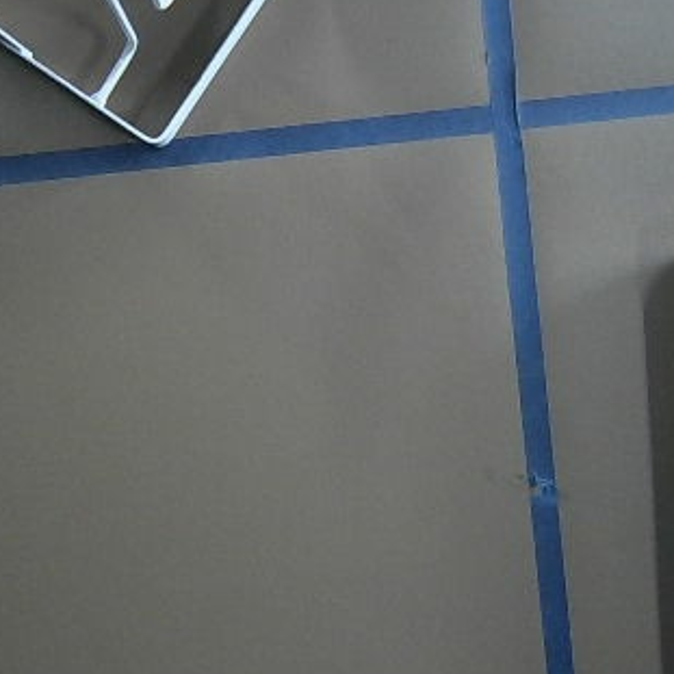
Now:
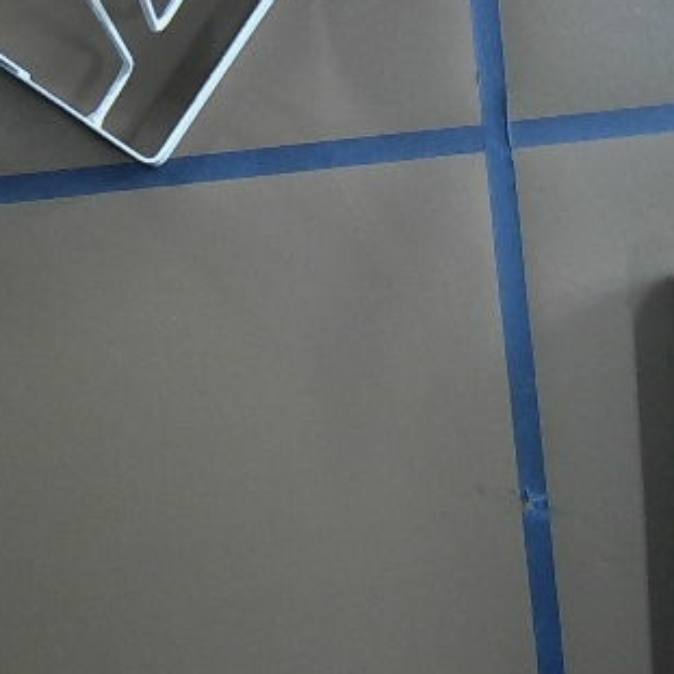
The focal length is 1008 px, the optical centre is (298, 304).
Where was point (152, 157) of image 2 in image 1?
[156, 137]
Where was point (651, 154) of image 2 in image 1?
[661, 136]
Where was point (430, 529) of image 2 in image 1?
[437, 515]
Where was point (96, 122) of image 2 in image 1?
[99, 101]
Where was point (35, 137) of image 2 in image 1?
[38, 117]
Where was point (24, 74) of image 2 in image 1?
[27, 53]
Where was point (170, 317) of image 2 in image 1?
[174, 300]
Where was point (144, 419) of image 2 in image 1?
[148, 403]
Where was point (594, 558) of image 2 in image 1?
[603, 543]
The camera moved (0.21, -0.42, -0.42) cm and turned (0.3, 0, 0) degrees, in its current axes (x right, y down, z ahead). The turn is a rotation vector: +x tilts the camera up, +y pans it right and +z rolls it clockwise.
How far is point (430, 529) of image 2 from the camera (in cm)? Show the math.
In image 1: (437, 515)
Lens distortion: small
With the camera's turn undone = (437, 515) rotated by (-0.3, 0, 0) degrees = (437, 521)
Disparity in y = 521 - 529 = -8 px, too small to triangulate
Estimated depth: about 36.5 cm
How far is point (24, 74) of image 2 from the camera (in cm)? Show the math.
In image 1: (27, 53)
Lens distortion: small
With the camera's turn undone = (27, 53) rotated by (-0.3, 0, 0) degrees = (27, 59)
Disparity in y = 59 - 74 = -15 px
Pixels from centre = 59 - 304 = -245 px
Depth = (focal length * move down - pixels from centre * move ahead) / disparity = (1008 * (-0.42) - (-245) * (-0.42)) / (-15) = (-423.36 - 102.9) / (-15) = -526.26 / (-15) = 35.1 cm
